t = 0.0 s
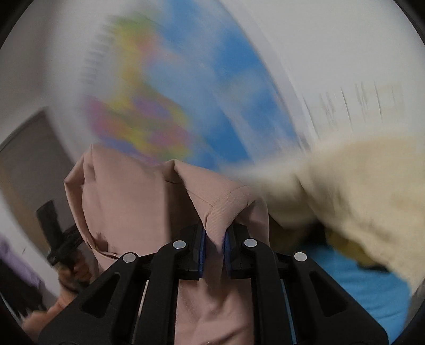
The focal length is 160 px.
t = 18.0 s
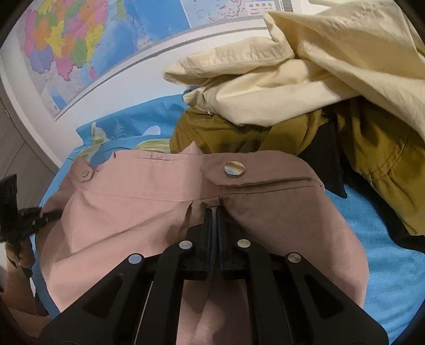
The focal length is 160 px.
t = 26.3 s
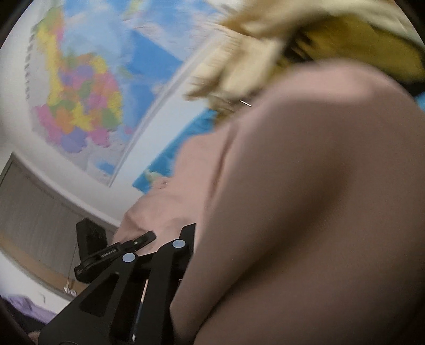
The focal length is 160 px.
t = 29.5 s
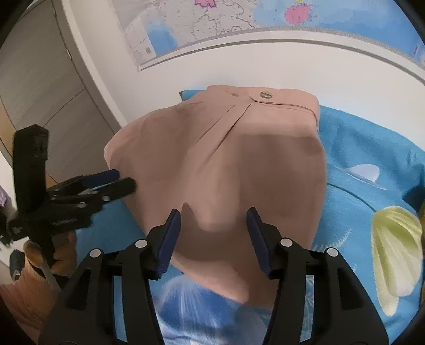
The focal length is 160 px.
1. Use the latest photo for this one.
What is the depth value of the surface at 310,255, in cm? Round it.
6 cm
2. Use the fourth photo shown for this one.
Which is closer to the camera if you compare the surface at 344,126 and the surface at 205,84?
The surface at 344,126
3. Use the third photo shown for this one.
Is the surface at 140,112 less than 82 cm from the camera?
Yep
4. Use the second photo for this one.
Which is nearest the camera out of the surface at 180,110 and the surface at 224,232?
The surface at 224,232
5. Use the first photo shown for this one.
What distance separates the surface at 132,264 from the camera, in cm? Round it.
6 cm
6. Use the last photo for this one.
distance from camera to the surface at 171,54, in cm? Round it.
30 cm
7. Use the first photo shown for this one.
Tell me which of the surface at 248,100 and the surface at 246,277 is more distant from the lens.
The surface at 248,100
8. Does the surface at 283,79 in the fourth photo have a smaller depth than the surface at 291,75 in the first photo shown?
Yep
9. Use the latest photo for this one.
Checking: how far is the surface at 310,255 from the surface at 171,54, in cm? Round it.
42 cm
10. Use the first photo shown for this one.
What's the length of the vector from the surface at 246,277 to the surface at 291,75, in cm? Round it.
31 cm
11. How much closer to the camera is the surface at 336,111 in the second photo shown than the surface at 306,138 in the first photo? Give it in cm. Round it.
19 cm
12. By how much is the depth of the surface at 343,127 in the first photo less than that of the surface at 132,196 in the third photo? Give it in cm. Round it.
56 cm
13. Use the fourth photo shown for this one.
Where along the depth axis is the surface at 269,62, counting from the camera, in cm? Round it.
19 cm
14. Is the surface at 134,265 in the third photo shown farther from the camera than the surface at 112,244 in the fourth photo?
Nope
